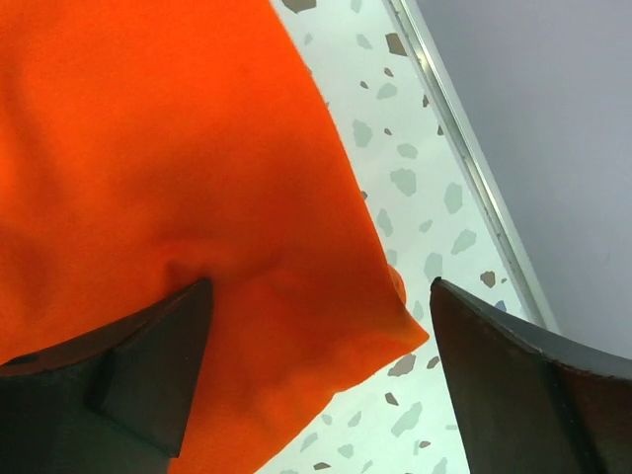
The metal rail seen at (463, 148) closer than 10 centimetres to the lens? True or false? false
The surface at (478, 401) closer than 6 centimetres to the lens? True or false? false
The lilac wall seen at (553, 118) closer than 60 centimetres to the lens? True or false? true
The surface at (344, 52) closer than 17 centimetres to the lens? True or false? false
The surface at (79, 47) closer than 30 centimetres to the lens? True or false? true
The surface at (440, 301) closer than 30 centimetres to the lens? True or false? true
